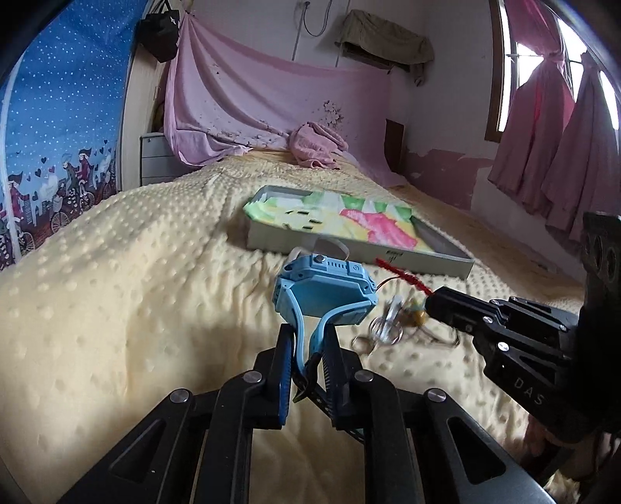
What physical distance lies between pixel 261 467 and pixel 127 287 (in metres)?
0.15

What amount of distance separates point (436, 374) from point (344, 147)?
4.675 feet

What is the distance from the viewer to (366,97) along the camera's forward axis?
148.9cm

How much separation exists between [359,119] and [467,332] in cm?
190.0

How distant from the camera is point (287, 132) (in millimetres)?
1343

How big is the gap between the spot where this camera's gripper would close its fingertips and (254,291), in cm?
8.8

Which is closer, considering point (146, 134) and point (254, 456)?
point (254, 456)

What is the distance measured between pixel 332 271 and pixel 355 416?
2.92 inches

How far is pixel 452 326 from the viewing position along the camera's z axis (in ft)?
0.43

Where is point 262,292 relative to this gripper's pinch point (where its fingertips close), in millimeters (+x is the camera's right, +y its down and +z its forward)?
(-38, -15, 76)

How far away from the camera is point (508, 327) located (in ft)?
0.37

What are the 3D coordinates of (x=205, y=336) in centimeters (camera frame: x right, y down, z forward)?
(-6.9, 4.5, 14.9)

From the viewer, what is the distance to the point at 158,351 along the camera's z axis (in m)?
0.12

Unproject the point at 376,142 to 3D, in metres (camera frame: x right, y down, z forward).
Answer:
(0.550, -1.005, 1.640)

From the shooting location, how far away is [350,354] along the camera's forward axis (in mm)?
95

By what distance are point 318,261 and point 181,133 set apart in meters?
1.42

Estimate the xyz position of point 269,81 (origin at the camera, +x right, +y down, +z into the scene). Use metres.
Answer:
(-0.260, -1.337, 1.290)

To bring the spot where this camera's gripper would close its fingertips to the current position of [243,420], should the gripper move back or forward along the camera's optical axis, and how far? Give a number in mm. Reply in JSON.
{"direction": "back", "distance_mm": 73}

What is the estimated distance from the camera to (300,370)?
101 millimetres

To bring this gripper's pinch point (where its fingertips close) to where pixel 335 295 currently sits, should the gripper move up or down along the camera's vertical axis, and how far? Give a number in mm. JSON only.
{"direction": "up", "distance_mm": 21}

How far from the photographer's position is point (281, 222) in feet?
1.21

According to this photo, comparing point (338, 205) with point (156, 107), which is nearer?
point (338, 205)

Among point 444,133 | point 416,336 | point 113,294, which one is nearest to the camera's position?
point 113,294

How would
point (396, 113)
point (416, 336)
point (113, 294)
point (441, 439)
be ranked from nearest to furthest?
point (441, 439), point (113, 294), point (416, 336), point (396, 113)

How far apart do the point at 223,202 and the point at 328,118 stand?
154.7cm

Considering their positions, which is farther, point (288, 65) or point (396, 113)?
point (396, 113)

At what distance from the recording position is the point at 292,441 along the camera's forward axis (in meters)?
0.11
